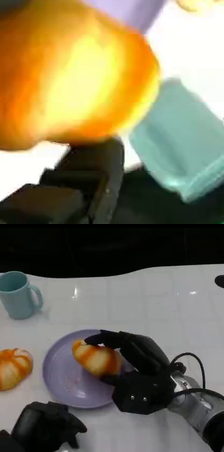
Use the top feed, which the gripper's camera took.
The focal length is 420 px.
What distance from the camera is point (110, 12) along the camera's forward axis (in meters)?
0.27

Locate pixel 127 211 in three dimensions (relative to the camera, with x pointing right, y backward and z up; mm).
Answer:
(28, -806, -192)

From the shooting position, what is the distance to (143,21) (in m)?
0.27

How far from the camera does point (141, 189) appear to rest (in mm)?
838

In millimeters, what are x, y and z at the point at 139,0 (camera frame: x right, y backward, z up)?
(16, -266, 68)

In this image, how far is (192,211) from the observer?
84.8 cm

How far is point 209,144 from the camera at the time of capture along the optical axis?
0.38 meters

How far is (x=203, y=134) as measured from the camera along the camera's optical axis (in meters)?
0.39

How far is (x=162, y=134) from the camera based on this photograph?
0.40 metres

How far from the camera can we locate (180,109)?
40.6 centimetres

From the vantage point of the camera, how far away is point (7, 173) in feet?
1.21
